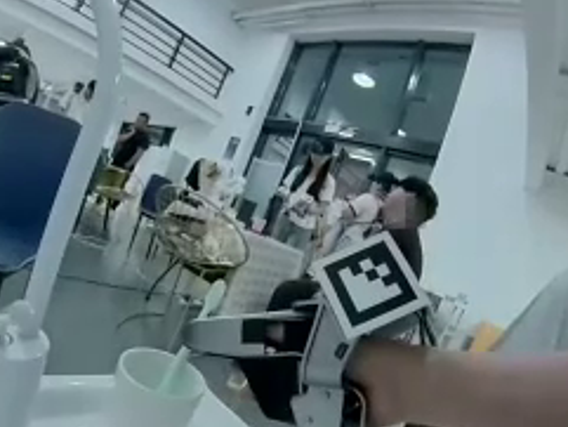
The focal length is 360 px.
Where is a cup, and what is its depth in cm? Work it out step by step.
Location: (149, 414)
Edge pixels: (112, 395), (192, 415)
Size in pixels = √((192 − 112)² + (415 − 395)²) = 82 px
Real size ≈ 6.9 cm
Depth = focal length × real size ÷ size in pixels = 360 × 6.9 ÷ 82 = 30.3 cm
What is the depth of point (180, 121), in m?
6.346
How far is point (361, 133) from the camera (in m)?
5.137
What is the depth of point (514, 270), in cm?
334.9
